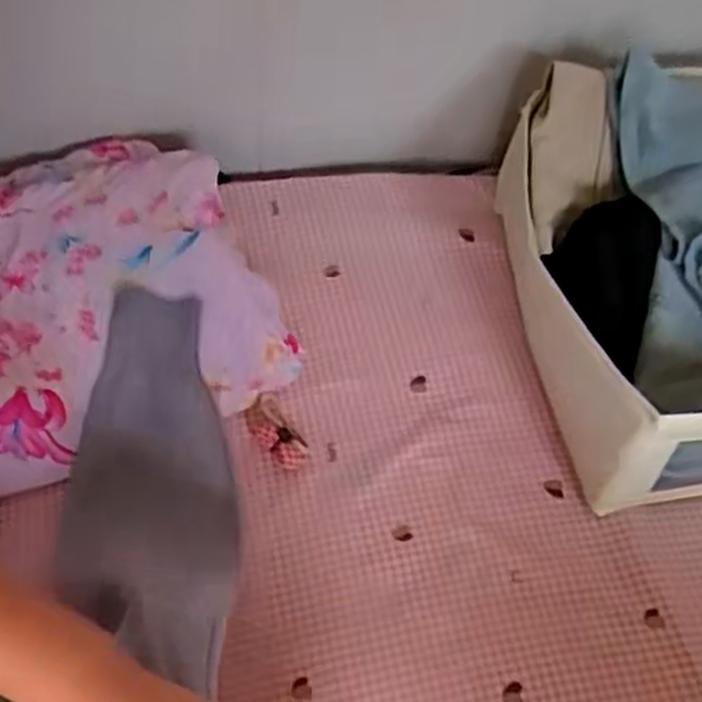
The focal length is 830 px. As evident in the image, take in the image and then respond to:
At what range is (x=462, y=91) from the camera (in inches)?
37.44

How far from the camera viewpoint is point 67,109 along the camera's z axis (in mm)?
671

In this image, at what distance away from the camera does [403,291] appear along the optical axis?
897 millimetres

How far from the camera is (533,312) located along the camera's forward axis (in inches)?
31.04

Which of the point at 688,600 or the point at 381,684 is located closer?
the point at 381,684

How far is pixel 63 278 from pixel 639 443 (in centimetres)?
52.3

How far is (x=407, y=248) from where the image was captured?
3.020 feet

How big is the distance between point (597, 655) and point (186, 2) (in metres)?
0.600

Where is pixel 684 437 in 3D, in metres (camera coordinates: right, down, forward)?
(0.265, 0.071, 0.686)

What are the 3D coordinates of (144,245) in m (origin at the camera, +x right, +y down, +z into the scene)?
(-0.196, -0.099, 0.781)

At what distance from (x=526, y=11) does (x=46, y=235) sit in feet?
1.663

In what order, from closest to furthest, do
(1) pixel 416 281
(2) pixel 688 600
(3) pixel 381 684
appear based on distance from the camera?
1. (3) pixel 381 684
2. (2) pixel 688 600
3. (1) pixel 416 281

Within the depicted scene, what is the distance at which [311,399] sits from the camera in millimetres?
829

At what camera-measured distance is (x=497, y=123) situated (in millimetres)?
995

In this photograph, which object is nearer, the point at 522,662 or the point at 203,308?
the point at 522,662

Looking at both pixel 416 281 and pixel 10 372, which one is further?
pixel 416 281

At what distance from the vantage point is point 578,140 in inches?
35.12

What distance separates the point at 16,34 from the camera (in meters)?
0.575

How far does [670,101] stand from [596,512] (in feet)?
1.381

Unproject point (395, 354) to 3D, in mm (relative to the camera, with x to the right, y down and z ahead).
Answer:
(44, 5, 879)

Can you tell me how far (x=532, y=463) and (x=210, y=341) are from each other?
333 millimetres

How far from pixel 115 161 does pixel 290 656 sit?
52.4 cm

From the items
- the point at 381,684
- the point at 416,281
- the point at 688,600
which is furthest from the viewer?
the point at 416,281
